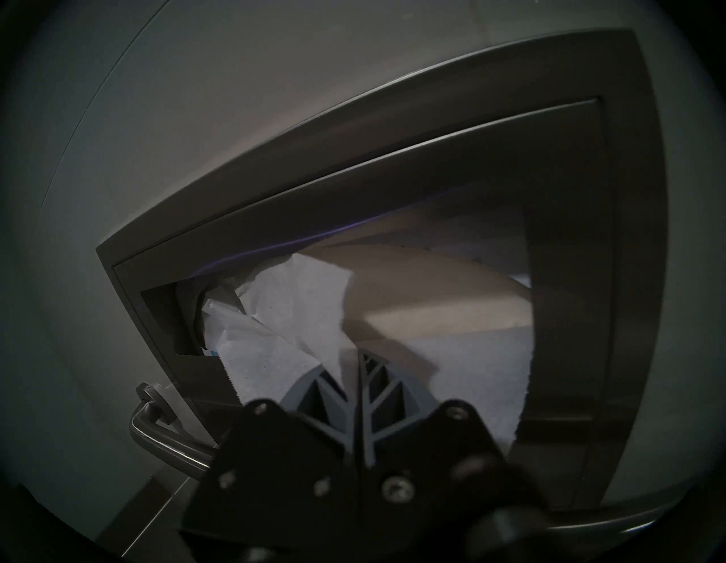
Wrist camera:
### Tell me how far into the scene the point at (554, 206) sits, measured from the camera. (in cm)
9.9

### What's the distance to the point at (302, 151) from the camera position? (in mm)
128

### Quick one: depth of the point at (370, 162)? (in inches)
4.7

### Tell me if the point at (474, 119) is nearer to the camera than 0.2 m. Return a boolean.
True

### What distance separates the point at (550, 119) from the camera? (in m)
0.087

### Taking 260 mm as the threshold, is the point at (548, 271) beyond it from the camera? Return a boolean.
False

